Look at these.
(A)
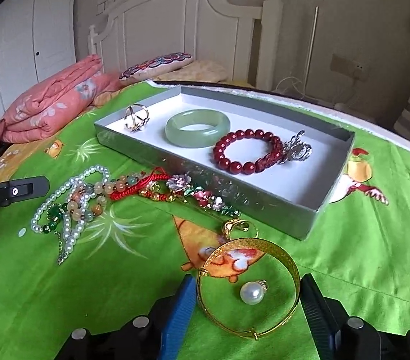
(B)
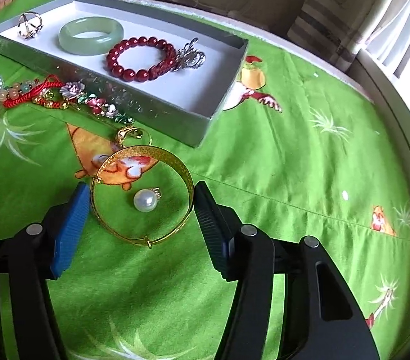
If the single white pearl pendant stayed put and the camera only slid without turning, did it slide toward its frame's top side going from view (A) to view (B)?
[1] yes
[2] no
2
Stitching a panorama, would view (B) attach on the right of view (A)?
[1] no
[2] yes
2
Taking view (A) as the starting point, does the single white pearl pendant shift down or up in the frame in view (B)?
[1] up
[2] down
1
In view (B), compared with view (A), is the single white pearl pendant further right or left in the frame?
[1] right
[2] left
2
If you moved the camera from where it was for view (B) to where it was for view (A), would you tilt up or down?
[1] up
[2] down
1
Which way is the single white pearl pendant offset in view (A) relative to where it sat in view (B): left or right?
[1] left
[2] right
2
